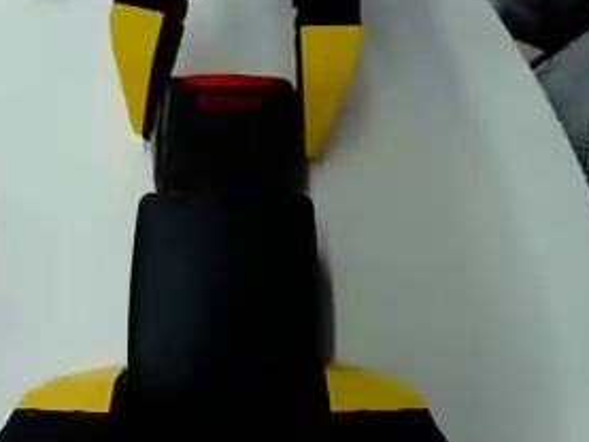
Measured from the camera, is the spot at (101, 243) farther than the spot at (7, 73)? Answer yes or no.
No.
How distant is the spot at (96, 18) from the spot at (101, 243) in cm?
Best guess: 12.7 cm.
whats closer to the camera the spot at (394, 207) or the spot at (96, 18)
The spot at (394, 207) is the nearer one.
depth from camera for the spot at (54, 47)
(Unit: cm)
Maybe 18.3 cm.
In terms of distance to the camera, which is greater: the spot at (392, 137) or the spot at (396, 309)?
The spot at (392, 137), it's more distant.
